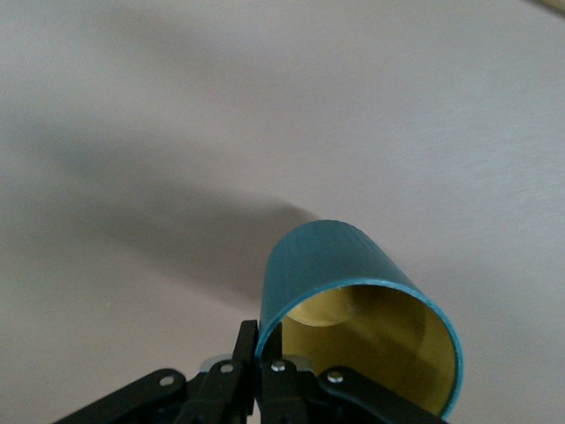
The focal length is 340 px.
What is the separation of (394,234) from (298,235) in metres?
0.12

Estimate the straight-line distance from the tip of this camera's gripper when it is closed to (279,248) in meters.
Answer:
0.05

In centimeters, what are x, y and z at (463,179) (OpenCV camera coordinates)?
(13.9, -2.6, 26.5)

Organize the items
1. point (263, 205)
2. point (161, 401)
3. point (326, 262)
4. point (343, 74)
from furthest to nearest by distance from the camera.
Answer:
point (263, 205)
point (343, 74)
point (326, 262)
point (161, 401)

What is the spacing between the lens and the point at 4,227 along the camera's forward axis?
301mm

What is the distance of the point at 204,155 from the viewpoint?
273 mm

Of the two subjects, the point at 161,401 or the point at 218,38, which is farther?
the point at 218,38

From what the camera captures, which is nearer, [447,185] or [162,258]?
[447,185]

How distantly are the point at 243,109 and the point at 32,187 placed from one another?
196 millimetres

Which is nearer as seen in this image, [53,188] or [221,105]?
[221,105]

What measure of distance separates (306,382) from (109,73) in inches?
10.57

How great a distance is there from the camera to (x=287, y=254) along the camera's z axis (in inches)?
6.49

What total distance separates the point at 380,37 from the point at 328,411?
24.4 centimetres

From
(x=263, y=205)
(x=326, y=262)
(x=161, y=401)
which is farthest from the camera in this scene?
(x=263, y=205)

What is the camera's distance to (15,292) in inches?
12.36

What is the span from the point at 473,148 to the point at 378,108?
0.08 m

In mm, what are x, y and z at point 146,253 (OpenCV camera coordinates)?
(-119, 34, 294)

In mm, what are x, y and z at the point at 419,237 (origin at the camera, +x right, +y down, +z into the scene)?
(110, 19, 276)

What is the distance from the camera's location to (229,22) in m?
0.25

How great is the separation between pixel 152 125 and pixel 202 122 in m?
0.04

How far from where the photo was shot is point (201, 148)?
0.27m

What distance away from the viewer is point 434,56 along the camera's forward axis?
0.812 ft

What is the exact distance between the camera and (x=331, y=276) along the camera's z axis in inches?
4.84

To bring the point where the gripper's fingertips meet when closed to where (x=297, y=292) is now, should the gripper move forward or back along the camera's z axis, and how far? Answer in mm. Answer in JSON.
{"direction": "back", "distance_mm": 43}

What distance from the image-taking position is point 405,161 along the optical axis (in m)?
0.26

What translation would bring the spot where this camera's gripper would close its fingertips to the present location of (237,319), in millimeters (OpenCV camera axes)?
(-30, 33, 135)

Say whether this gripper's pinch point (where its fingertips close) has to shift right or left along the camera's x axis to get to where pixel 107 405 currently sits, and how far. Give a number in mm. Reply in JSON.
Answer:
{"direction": "left", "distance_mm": 40}
